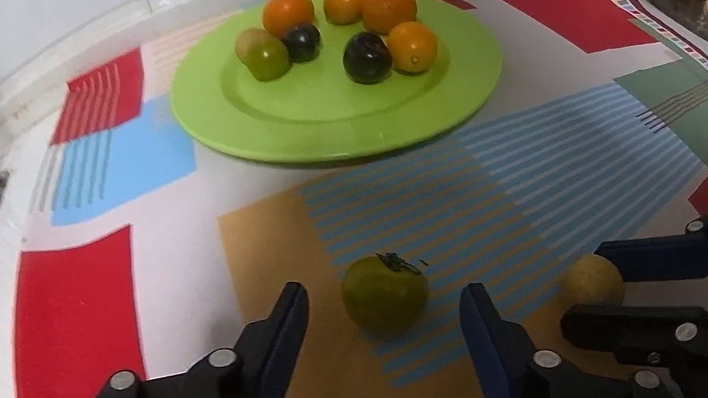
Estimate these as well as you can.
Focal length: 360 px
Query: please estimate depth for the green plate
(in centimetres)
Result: Roughly 19.1 cm.
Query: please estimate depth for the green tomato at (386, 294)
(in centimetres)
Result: Roughly 10.9 cm.
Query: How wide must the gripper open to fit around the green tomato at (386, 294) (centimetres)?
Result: Roughly 2.8 cm.
